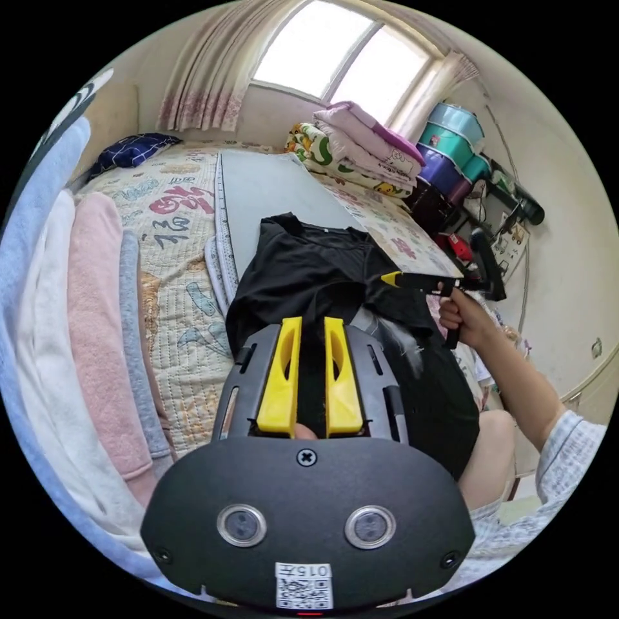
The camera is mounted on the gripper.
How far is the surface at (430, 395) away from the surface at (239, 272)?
About 42 cm.
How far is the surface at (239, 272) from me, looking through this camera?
Close to 28 cm.
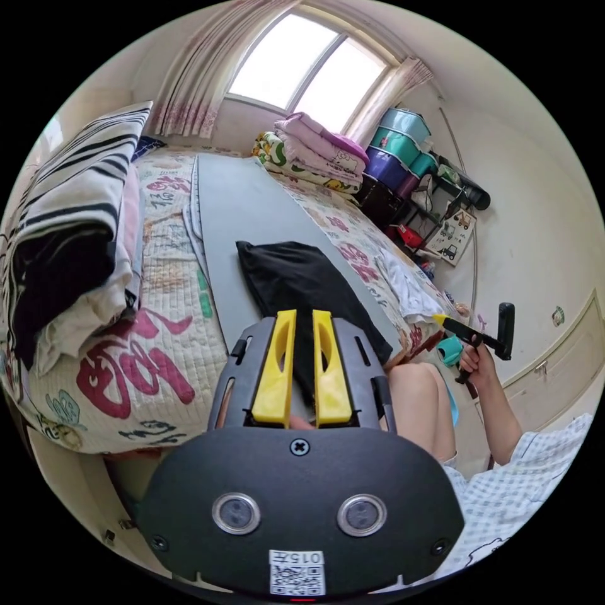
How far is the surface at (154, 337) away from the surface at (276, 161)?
About 138 cm.
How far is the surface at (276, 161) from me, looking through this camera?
Close to 101 cm.
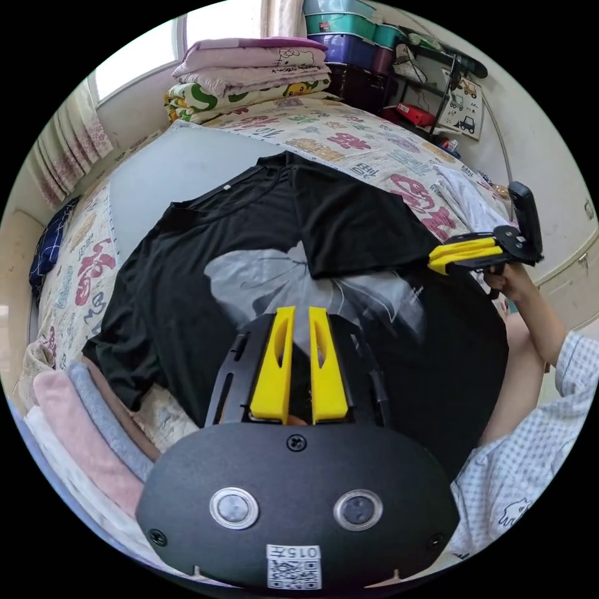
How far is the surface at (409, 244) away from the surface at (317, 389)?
About 28 cm.
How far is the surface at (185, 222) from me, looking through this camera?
Close to 24 cm.
